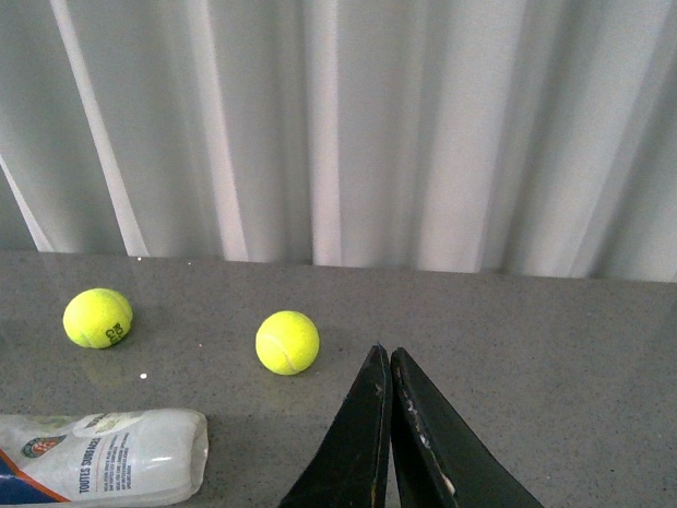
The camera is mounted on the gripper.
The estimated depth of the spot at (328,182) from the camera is 59 cm.
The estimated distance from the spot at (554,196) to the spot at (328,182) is 31 cm.
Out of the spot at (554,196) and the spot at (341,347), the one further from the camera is the spot at (554,196).
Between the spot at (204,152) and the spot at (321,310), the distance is 27 cm.
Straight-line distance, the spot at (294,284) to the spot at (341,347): 15 cm.
